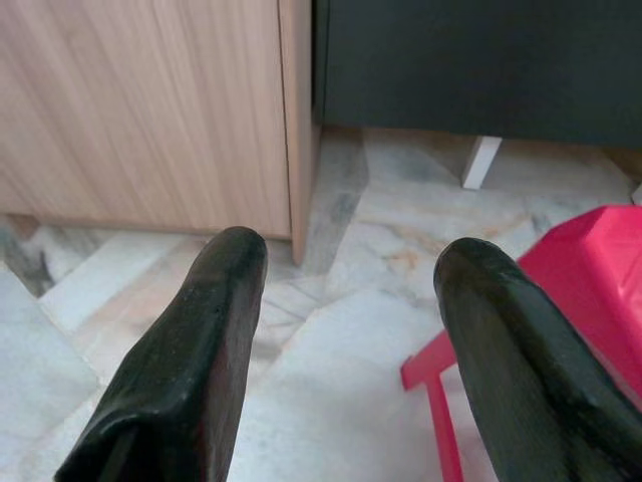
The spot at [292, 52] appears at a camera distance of 471 mm.
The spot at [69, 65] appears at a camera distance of 506 mm.
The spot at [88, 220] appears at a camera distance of 758 mm.
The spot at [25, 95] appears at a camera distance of 547 mm.
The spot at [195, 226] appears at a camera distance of 742 mm.
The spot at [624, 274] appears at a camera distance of 279 mm.
